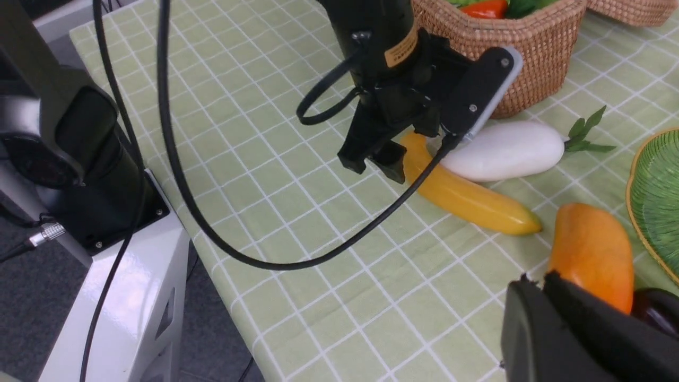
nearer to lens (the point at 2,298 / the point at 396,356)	The point at 396,356
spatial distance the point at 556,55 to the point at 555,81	4.5 centimetres
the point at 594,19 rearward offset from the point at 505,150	17.7 centimetres
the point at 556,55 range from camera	52.9 centimetres
